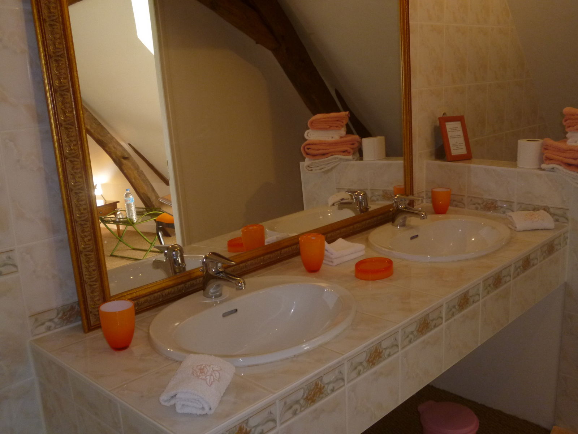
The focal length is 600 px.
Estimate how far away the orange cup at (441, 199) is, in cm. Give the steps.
Endpoints: (441, 187), (441, 214)
Real size ≈ 10.6 cm
Apparent size = 214 - 187 = 27 px
Depth = focal length * real size / apparent size = 600 * 10.6 / 27 = 235.6 cm
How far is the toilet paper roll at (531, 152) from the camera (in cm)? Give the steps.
Endpoints: (530, 138), (530, 168)
Real size ≈ 11.4 cm
Apparent size = 168 - 138 = 30 px
Depth = focal length * real size / apparent size = 600 * 11.4 / 30 = 228.0 cm
